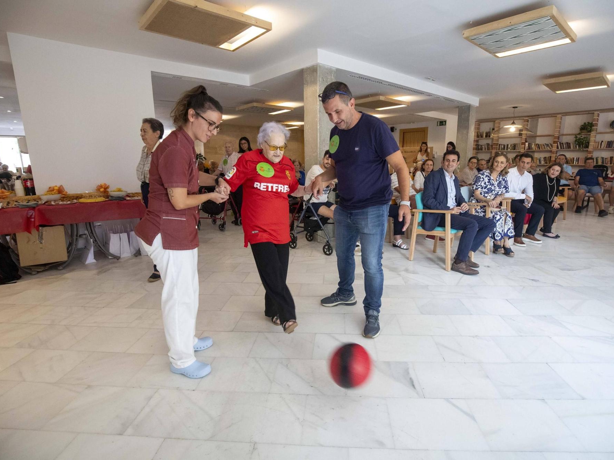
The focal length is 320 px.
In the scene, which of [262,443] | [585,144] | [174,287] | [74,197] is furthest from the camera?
[585,144]

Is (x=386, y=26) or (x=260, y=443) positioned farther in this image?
(x=386, y=26)

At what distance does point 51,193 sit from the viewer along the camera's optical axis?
426 centimetres

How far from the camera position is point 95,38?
4464 mm

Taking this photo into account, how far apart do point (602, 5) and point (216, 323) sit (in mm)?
5366

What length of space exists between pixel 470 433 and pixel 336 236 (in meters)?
1.52

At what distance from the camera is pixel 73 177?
480cm

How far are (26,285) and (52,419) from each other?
2.61 meters

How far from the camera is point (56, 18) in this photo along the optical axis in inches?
152

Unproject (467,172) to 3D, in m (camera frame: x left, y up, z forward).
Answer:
(-3.42, 1.22, 6.64)

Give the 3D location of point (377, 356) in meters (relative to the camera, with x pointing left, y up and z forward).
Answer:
(-0.47, -0.83, 2.08)

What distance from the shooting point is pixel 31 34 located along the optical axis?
4.32 meters

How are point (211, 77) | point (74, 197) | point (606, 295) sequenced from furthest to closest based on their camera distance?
point (211, 77)
point (74, 197)
point (606, 295)

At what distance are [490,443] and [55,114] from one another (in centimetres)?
595

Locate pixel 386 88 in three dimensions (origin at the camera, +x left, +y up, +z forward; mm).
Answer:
(-1780, 3149, 6991)

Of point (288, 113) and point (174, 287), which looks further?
point (288, 113)

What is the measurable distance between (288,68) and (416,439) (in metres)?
5.57

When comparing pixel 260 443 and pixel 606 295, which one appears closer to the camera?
pixel 260 443

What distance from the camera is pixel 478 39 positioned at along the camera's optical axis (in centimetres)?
405

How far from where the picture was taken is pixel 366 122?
84.3 inches

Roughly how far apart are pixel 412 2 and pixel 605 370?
382 cm

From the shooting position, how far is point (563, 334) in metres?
2.28

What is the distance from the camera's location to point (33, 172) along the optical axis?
452 centimetres
